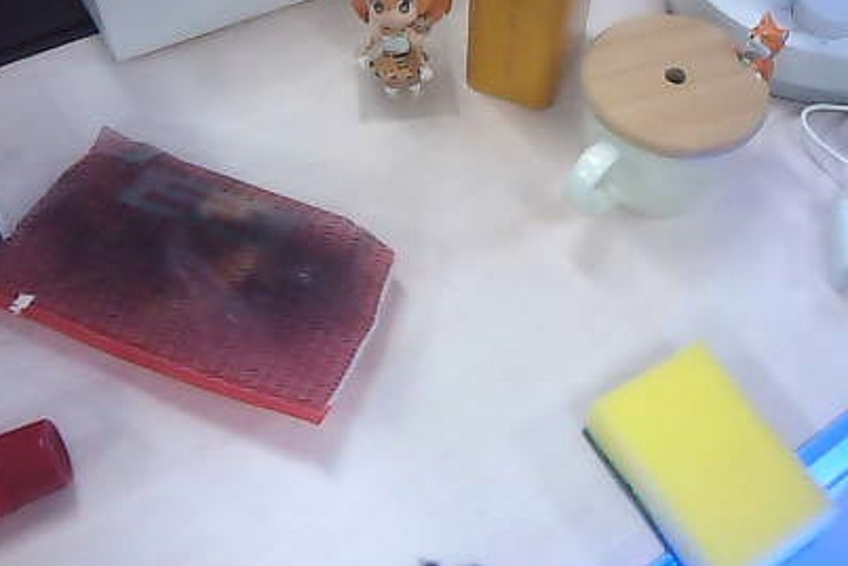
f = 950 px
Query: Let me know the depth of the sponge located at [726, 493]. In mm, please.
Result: ~433 millimeters.
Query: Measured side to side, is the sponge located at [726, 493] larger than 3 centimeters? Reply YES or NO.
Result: YES.
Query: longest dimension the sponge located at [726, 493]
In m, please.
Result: ~0.102 meters.
